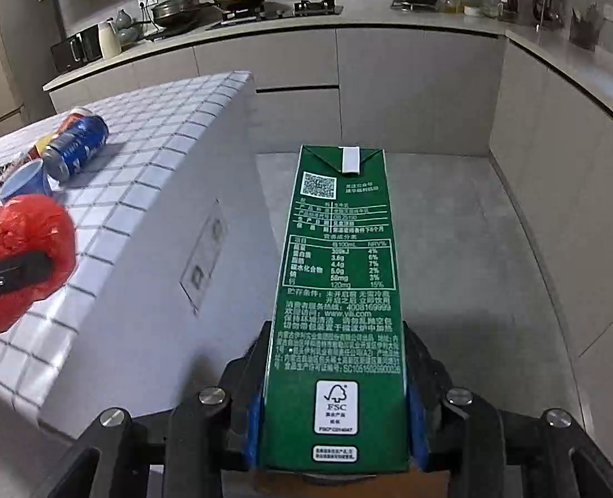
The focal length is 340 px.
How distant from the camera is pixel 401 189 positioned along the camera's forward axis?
5.423 ft

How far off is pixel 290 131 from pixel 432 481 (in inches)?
71.40

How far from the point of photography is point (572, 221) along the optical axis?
915mm

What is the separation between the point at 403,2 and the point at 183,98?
5.237 ft

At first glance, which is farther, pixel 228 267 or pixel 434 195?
pixel 434 195

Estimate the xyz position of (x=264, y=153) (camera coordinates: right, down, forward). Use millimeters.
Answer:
(-265, -587, 2034)

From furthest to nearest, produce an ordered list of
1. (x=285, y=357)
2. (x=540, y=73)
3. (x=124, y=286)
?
(x=540, y=73)
(x=124, y=286)
(x=285, y=357)

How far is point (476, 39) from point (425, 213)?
93.6 centimetres

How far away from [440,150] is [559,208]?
93.4cm

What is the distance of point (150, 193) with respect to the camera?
36.4 cm

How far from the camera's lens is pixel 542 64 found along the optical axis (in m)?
0.97

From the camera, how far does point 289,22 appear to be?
1.41 m

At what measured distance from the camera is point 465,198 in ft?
5.11

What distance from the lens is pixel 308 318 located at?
0.10m

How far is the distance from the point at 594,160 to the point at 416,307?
0.82m

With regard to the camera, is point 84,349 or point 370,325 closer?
point 370,325

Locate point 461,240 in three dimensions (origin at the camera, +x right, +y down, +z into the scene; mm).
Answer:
(670, -36, 1379)

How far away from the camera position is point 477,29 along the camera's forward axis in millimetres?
1255

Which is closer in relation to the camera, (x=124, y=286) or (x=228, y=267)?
(x=124, y=286)

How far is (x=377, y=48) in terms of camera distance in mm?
1443

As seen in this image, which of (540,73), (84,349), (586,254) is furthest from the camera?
(540,73)

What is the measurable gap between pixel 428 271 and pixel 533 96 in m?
0.89

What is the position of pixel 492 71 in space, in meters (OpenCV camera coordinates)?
(0.940, -0.916, 1.388)
